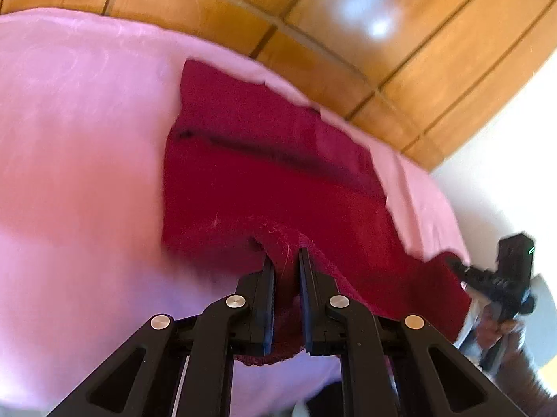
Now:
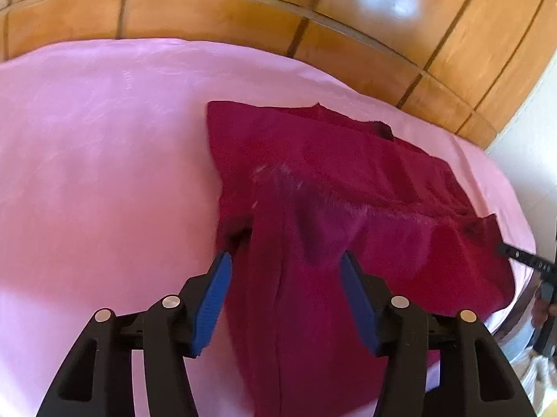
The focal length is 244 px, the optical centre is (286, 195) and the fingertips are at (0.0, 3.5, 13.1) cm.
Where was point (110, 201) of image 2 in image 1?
[77, 157]
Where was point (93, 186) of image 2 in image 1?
[64, 145]
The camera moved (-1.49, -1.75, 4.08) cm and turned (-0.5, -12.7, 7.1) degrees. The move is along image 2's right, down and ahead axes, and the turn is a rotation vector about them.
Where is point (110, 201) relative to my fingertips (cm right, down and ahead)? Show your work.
Match in image 1: (77, 157)
Lens distortion: too large to triangulate
Estimated depth ≈ 15.3 cm
Right of the camera ≈ -13.6 cm
Down from the camera ≈ 0.4 cm
Offset = (right, down, depth) − fingertips = (-13.6, 0.4, 15.3) − (0.0, 3.5, 13.1) = (-13.6, -3.1, 2.2) cm
Between the fingers? no
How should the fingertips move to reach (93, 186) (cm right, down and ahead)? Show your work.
Match in image 1: (64, 145)
Lens distortion: too large to triangulate
Estimated depth ≈ 15.2 cm
Right of the camera ≈ -15.7 cm
Down from the camera ≈ -0.8 cm
Offset = (right, down, depth) − fingertips = (-15.7, -0.8, 15.2) − (0.0, 3.5, 13.1) = (-15.7, -4.3, 2.1) cm
Between the fingers? no
